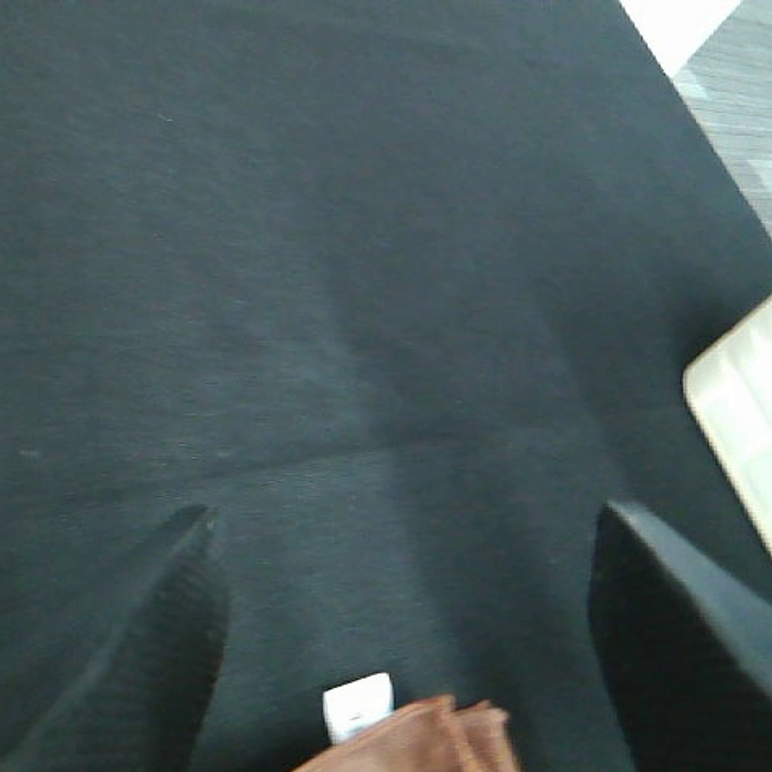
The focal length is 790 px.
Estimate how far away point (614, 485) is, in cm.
46.2
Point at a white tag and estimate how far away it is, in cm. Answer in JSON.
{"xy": [359, 704], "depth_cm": 32.9}
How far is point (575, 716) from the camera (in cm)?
37.6
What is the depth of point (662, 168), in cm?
66.5
